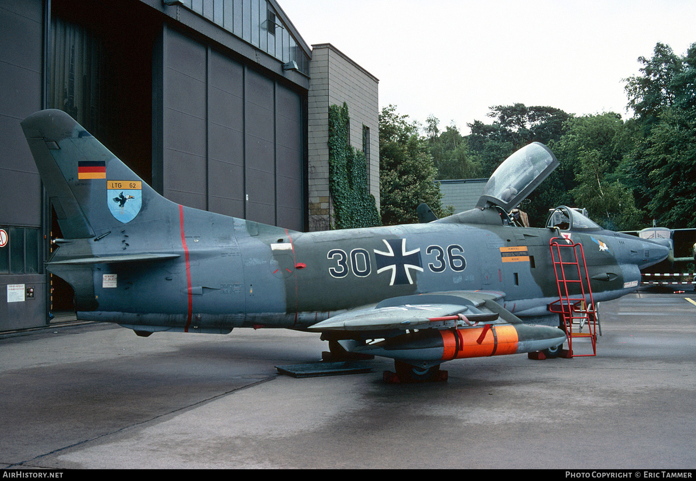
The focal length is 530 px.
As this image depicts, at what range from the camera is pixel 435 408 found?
6.82 m

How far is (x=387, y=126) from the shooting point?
43.1m

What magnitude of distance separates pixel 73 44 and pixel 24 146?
19.0 ft

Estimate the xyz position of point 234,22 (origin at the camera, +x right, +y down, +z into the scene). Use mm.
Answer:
(-4603, -8826, 21688)

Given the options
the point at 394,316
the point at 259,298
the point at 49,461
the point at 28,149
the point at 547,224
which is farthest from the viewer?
the point at 28,149

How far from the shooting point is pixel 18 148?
14.4 metres

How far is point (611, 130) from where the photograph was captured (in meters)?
73.1

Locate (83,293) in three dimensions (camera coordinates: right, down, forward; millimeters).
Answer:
(-3894, 772, 7867)

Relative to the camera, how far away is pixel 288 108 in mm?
25984

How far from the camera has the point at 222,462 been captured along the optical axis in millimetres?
4840

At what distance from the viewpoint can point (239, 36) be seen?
71.7ft

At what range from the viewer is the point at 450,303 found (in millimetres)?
8133

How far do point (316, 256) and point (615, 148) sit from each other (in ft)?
221

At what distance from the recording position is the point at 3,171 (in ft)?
46.0

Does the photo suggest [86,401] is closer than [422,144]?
Yes

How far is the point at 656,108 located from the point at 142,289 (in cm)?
5941

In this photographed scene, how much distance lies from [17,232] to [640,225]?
4517cm

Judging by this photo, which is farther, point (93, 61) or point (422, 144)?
point (422, 144)

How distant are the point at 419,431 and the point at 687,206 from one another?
3348 cm

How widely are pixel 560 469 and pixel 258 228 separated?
5.94 meters

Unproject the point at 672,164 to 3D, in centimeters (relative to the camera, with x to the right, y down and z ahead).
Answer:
(2052, -478, 3378)

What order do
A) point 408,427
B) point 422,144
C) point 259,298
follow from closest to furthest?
point 408,427 < point 259,298 < point 422,144

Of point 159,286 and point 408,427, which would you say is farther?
point 159,286
